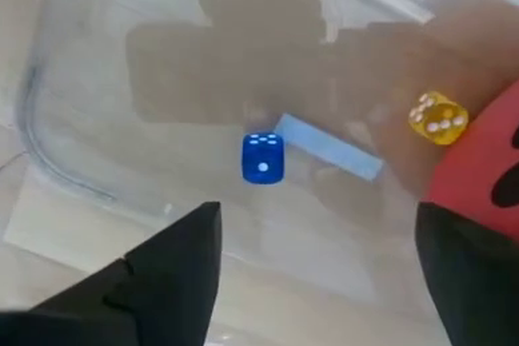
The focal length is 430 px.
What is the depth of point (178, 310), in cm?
7.3
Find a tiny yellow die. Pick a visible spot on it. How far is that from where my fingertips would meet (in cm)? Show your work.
Where the fingertips would meet: pixel (323, 224), depth ≈ 10.9 cm
Tiny yellow die: pixel (438, 115), depth ≈ 15.0 cm
Ahead = object depth - fingertip depth = 15.0 - 10.9 = 4.1 cm
Right of the fingertips ≈ 4.4 cm
Down from the fingertips ≈ -3.1 cm
Distance = √(ahead² + right² + down²) = √(4.1² + 4.4² + (-3.1)²) = 6.8 cm
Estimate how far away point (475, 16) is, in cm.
14.4
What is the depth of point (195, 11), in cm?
14.0
